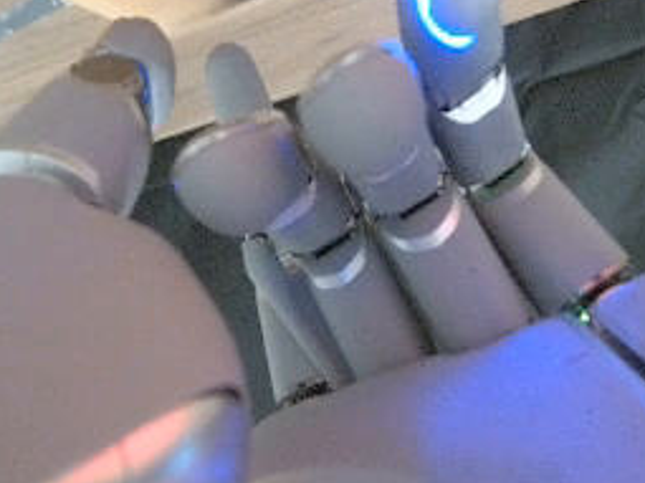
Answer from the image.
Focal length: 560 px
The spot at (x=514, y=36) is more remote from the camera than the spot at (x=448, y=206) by 37 cm.
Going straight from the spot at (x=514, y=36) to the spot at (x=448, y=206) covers 42 cm.
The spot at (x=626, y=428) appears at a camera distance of 6 cm.
